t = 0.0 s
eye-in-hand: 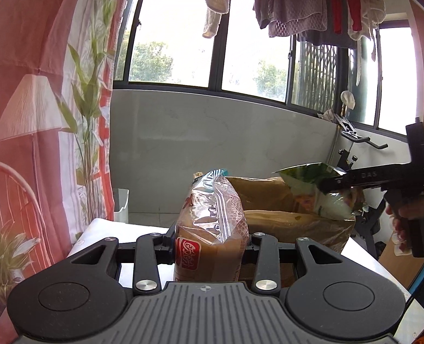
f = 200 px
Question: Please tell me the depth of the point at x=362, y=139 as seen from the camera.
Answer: 118 centimetres.

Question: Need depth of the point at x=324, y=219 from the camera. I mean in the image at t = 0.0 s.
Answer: 29 centimetres.

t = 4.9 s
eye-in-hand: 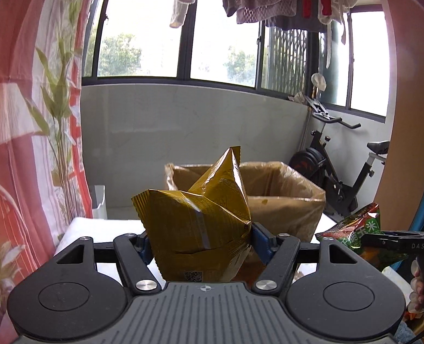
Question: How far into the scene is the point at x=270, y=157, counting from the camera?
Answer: 201 centimetres.

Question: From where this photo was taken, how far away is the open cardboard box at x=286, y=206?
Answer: 32 centimetres.

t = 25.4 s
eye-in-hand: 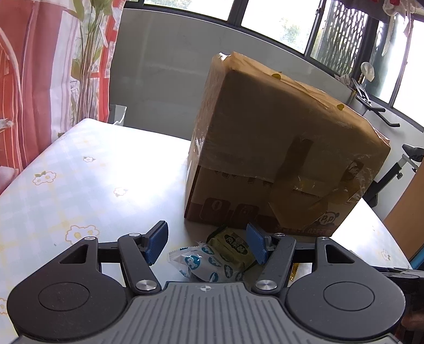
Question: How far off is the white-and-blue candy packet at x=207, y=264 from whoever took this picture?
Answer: 19 centimetres.

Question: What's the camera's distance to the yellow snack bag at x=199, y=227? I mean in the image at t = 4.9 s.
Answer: 11 centimetres.

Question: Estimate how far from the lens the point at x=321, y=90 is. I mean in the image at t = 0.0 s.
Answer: 195 centimetres.

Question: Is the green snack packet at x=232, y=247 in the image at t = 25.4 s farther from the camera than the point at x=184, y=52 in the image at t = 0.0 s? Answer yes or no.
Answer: No.

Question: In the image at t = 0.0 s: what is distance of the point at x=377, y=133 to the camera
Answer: 149 centimetres.

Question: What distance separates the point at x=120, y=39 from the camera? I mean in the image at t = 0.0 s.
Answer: 129 centimetres.

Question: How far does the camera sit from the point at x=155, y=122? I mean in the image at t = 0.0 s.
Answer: 144 centimetres.

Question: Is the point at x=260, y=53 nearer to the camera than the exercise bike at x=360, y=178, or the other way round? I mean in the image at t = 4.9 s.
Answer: The exercise bike at x=360, y=178.

